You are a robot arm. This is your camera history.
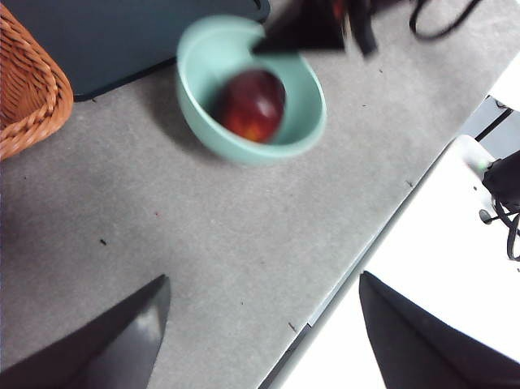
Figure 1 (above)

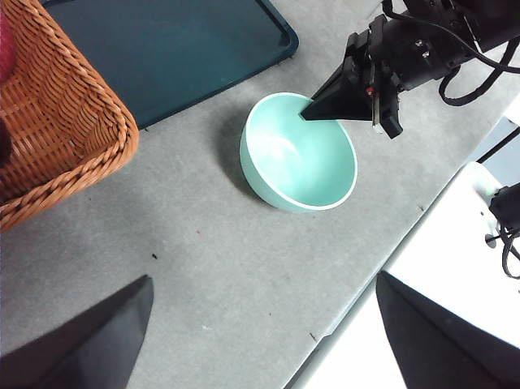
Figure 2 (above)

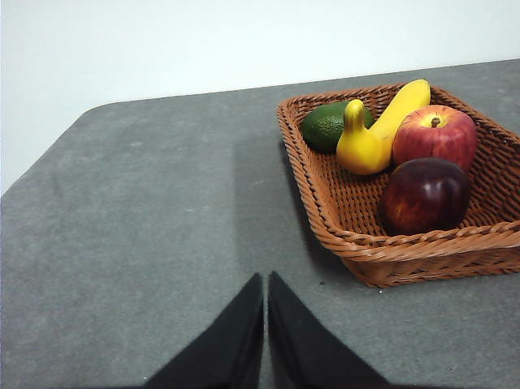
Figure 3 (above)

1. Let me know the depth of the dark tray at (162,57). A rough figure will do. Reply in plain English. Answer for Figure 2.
From where the picture was taken, the dark tray at (162,57) is about 38cm away.
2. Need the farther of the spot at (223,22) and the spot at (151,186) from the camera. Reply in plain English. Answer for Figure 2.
Out of the spot at (223,22) and the spot at (151,186), the one further from the camera is the spot at (223,22).
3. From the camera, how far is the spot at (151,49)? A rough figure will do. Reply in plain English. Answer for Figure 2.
The distance between the lens and the spot at (151,49) is 38cm.
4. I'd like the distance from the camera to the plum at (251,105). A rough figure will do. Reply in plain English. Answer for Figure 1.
The range from the camera to the plum at (251,105) is 29cm.
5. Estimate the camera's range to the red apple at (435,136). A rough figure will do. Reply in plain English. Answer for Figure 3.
Along the camera's viewing axis, the red apple at (435,136) is 31cm out.
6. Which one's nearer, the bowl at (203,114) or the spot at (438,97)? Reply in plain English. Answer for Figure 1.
Out of the bowl at (203,114) and the spot at (438,97), closest to the camera is the bowl at (203,114).
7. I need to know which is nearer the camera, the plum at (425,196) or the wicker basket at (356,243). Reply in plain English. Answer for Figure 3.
The nearer to the camera, of the plum at (425,196) and the wicker basket at (356,243), is the wicker basket.
